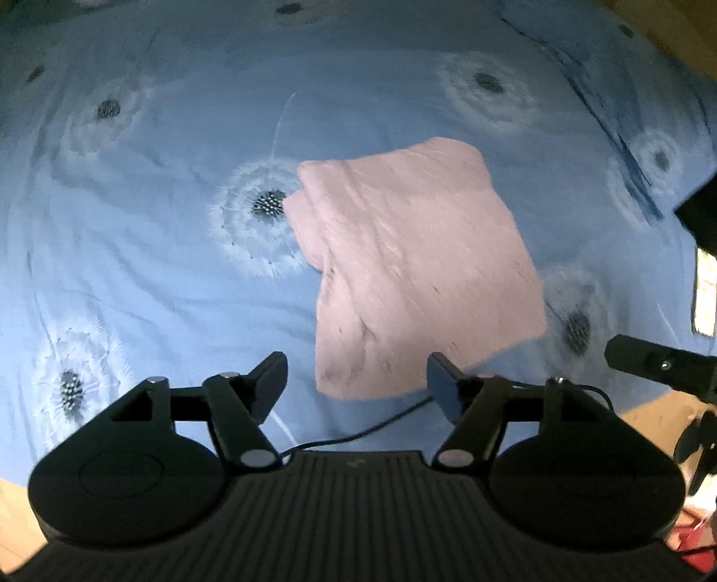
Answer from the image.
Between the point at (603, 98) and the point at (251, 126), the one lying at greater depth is the point at (603, 98).
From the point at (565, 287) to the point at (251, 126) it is 0.43 m.
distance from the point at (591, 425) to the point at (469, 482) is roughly 0.04 m
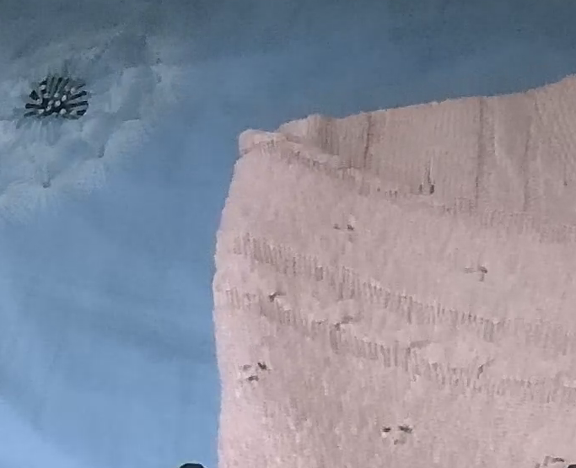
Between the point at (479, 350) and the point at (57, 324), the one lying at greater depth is the point at (57, 324).
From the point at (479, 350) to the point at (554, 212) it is 0.07 m.
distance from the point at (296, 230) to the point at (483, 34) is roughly 0.19 m
